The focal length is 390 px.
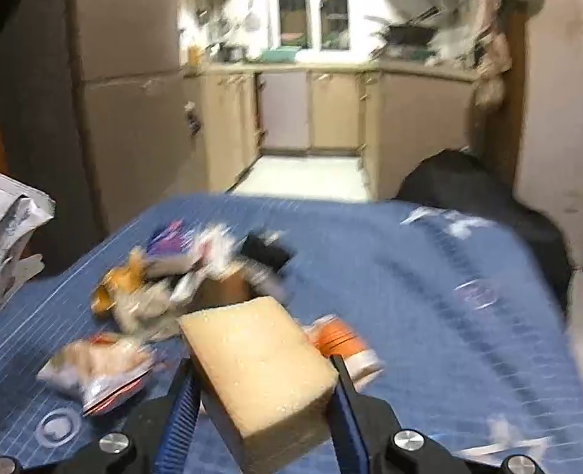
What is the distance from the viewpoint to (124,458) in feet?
0.201

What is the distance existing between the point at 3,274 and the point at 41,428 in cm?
13.1

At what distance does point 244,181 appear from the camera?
270.0 cm

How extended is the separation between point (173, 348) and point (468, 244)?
0.381 metres

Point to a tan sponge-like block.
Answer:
(260, 378)

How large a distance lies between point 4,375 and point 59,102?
0.809m

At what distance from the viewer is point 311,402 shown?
0.094 metres

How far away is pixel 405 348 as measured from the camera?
1.016 ft

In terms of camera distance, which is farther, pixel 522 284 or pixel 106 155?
pixel 106 155

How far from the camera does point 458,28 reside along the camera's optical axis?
1908 mm

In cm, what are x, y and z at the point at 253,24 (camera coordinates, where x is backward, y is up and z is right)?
(-328.1, 203.5, -32.0)

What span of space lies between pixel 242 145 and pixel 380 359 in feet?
7.966

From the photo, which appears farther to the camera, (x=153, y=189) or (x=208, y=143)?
(x=208, y=143)

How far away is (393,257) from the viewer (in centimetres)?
45.2

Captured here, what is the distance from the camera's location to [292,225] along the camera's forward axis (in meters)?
0.545

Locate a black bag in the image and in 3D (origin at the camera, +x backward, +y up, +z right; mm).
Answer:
[480, 195], at (-1310, 167, 700)

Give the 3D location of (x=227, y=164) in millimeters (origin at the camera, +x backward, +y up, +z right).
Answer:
(-2271, 438, -379)

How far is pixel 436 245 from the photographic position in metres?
0.476

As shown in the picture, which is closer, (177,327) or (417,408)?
(417,408)
